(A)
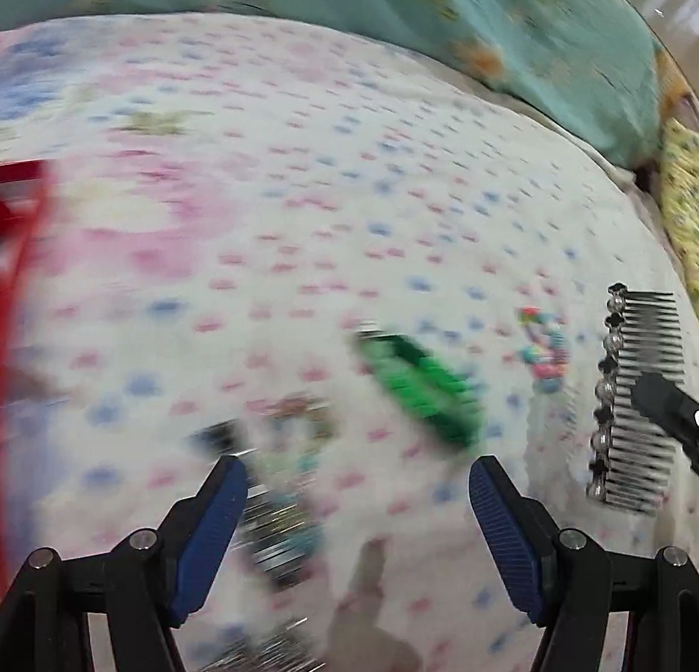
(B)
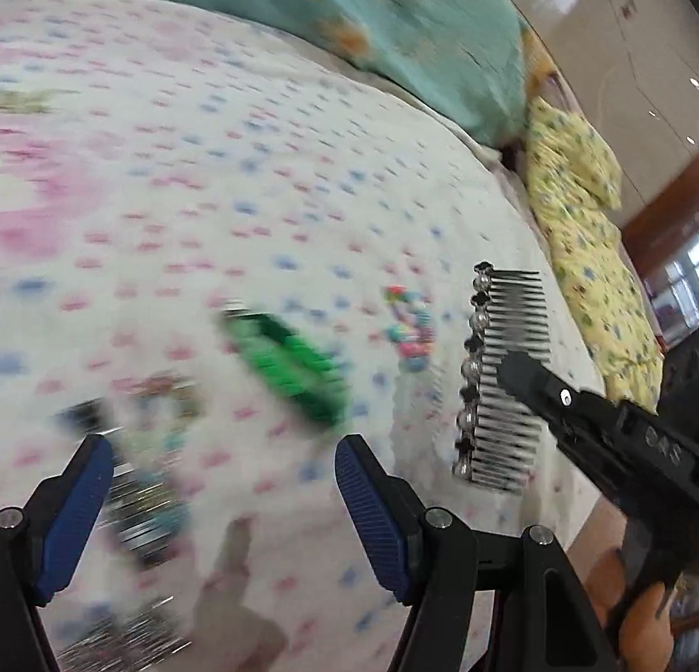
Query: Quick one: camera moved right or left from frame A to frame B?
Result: Right.
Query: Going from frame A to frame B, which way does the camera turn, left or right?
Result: Right.
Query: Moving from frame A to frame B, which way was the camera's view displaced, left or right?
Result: Right.
